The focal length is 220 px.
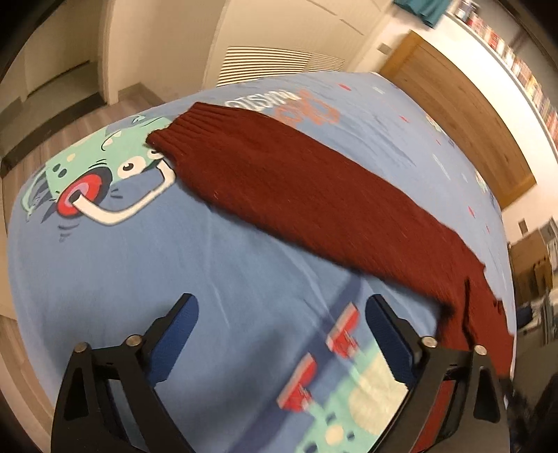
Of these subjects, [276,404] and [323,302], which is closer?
[276,404]

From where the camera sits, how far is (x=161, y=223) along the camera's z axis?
145mm

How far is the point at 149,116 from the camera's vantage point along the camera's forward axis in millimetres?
194

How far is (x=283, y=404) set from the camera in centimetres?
11.5

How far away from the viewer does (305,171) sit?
0.684 ft

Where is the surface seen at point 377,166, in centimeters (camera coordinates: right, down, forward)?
(14.8, -10.4, 28.7)

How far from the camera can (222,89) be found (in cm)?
26.0

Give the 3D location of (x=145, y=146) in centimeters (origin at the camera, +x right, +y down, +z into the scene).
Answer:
(-13.3, -8.8, 16.8)

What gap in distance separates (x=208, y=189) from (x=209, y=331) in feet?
0.36

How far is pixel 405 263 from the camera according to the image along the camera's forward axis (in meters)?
0.19

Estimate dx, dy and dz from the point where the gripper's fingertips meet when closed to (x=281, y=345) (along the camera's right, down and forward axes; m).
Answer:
(0.001, 0.042, 0.005)

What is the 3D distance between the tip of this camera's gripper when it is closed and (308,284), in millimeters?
39

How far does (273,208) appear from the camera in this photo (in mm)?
175

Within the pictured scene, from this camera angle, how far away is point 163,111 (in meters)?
0.20

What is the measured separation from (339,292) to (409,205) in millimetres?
175

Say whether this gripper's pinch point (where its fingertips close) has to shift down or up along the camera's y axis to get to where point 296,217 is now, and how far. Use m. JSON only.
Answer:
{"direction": "up", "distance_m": 0.049}

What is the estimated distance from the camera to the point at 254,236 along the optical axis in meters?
0.17

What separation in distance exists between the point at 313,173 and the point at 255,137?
0.240 ft

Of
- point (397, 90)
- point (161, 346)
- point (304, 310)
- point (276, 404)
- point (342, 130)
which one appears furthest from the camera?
point (397, 90)

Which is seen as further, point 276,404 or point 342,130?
point 342,130

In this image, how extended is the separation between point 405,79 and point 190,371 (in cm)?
182.6

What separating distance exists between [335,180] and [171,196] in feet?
0.53

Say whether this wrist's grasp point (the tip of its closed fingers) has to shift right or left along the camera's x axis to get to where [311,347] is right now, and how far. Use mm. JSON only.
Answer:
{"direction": "right", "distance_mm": 23}

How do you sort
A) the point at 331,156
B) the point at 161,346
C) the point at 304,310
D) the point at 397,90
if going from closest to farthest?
the point at 161,346 → the point at 304,310 → the point at 331,156 → the point at 397,90

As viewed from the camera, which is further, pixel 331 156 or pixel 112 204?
pixel 331 156

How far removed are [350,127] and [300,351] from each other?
341mm

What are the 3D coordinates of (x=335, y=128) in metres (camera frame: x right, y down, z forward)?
(0.085, -0.164, 0.292)
